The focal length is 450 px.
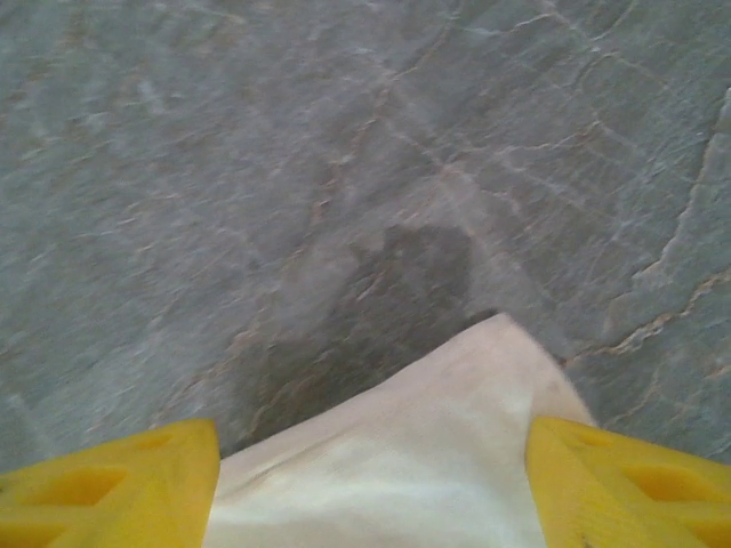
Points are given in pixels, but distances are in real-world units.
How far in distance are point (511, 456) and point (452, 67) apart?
9.4 cm

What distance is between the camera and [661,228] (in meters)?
0.106

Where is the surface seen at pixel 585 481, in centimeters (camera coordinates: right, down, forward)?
(3.4, 3.3, 7.0)

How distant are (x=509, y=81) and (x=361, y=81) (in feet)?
0.120

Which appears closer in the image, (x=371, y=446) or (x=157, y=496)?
(x=157, y=496)

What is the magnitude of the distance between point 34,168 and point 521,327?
0.135 metres

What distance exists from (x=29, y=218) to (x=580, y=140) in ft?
0.477

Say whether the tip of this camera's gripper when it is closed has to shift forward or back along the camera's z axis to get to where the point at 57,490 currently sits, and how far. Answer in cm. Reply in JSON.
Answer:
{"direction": "back", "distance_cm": 2.5}

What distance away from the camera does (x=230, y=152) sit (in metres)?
0.115

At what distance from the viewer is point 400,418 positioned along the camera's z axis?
10.6cm

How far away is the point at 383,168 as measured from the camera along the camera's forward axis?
0.112 m

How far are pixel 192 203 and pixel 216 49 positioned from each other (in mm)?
41

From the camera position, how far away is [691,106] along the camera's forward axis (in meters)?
0.105

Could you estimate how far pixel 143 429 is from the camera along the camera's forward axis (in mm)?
117

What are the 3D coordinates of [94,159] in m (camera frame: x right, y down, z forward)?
(-0.074, -0.030, 0.118)

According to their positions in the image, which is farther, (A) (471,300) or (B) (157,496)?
(A) (471,300)

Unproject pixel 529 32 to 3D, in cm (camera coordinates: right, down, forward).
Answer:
(3.9, -5.8, 10.9)

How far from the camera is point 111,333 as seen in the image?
0.118 m

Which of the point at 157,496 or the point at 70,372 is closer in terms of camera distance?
the point at 157,496

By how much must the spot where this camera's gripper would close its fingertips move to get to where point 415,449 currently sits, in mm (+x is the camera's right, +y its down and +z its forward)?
(10, 7, 12)

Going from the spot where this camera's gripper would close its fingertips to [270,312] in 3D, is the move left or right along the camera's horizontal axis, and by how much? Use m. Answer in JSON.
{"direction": "left", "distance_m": 0.026}

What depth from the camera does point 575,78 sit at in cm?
10.8

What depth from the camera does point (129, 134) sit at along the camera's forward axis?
0.386 ft

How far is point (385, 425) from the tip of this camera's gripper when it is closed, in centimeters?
1.4

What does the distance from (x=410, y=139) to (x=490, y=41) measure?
0.031 meters
